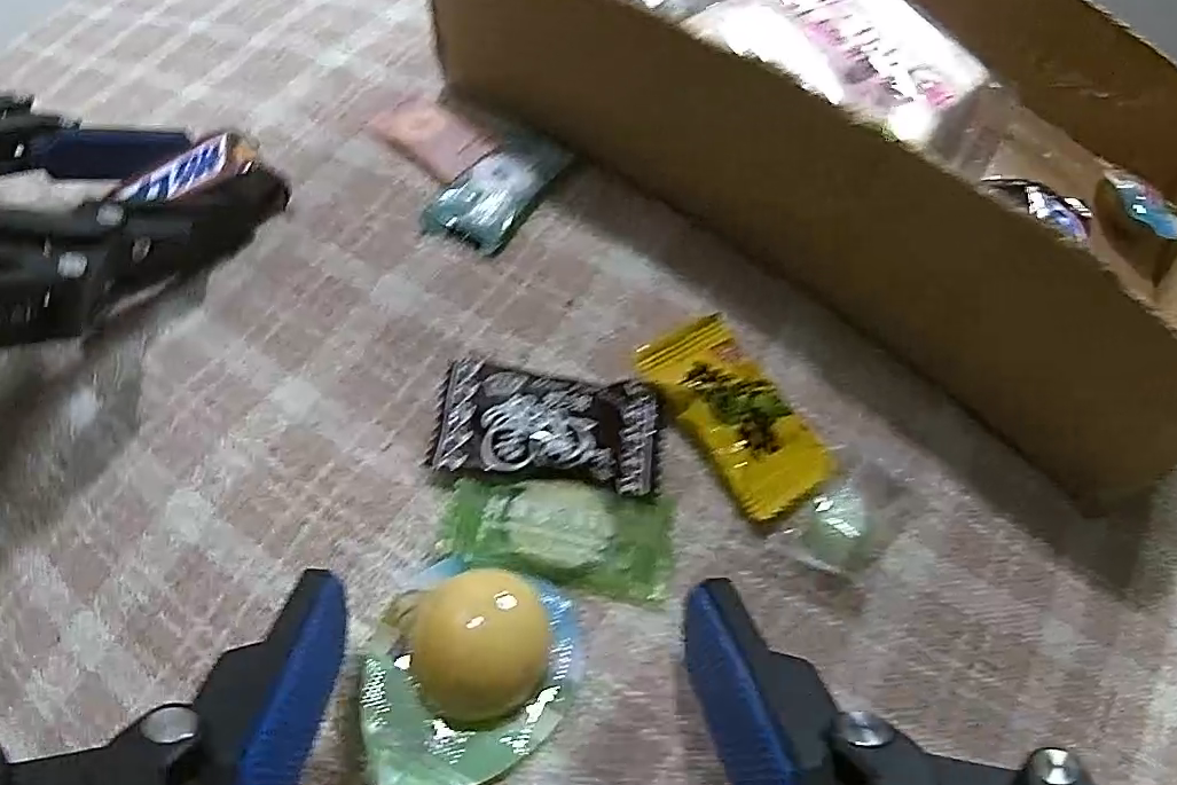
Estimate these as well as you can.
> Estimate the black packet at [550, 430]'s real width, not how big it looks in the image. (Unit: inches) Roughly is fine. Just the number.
1
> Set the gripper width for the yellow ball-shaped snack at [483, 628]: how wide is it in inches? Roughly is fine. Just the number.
1
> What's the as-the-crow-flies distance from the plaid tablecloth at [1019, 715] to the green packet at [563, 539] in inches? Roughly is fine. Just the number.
5
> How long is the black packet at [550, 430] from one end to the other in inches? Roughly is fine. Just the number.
2
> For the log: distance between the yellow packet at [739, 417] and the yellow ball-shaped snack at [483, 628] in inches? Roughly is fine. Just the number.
3
